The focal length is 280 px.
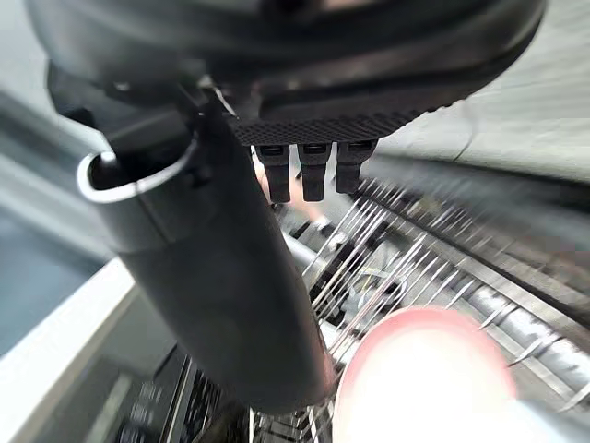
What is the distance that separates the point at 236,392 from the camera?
69 mm

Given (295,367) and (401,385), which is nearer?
(295,367)

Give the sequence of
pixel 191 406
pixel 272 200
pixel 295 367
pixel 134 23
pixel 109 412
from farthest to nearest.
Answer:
1. pixel 191 406
2. pixel 109 412
3. pixel 272 200
4. pixel 295 367
5. pixel 134 23

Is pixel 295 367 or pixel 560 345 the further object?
pixel 560 345

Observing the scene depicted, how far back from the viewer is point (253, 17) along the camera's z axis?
0.038 m

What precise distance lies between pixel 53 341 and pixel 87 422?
0.090 meters

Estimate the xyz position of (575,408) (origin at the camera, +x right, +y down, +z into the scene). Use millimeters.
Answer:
(193, 127, 186)

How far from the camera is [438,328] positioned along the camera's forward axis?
0.917 ft

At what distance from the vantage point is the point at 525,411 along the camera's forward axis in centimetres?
13.9

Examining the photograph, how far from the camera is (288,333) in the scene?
0.065m

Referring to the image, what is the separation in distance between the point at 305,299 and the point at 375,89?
1.95 inches

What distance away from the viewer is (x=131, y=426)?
26.8cm

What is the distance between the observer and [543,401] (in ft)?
0.586

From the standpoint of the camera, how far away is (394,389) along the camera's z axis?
294mm

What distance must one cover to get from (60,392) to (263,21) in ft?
1.123

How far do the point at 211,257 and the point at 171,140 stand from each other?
2.2 centimetres

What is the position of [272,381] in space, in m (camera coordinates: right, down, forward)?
(-0.007, 0.038, 0.068)

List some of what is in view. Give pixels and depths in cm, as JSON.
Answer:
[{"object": "pink cup", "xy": [419, 370], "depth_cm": 28.2}]
